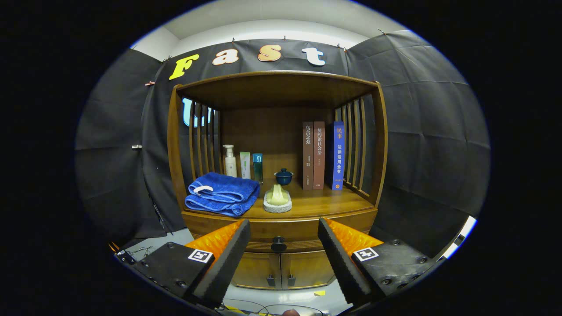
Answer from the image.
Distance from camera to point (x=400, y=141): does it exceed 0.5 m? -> yes
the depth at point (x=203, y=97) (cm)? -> about 36 cm
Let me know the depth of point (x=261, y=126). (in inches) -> about 24 in
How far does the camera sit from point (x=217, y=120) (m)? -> about 0.59 m
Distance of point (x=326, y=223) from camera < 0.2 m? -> yes
